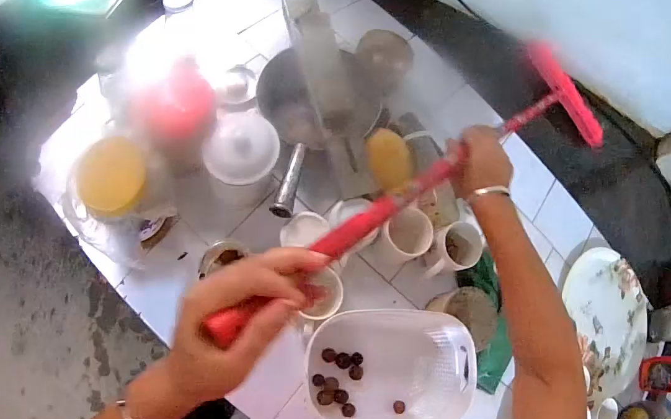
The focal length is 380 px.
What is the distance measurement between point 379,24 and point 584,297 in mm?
729

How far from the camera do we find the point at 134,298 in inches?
19.31

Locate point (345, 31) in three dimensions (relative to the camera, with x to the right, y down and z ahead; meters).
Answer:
(0.008, -0.359, 0.713)

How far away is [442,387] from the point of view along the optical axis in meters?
0.506

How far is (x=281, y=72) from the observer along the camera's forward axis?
0.598 m

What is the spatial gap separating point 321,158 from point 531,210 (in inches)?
17.29

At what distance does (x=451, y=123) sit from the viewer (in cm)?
67.9

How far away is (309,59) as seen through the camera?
1.871ft

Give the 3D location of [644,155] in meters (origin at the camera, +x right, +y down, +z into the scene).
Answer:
(0.968, -0.206, 0.914)

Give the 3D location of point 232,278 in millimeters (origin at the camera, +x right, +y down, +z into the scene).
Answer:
(-65, 41, 228)

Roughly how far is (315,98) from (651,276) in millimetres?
933

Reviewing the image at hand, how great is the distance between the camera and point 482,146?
421 millimetres

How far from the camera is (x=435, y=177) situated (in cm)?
38.2

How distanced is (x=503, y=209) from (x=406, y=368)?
0.301m

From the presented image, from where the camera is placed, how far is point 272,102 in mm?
591

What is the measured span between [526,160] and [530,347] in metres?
0.530

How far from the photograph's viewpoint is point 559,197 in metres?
0.734
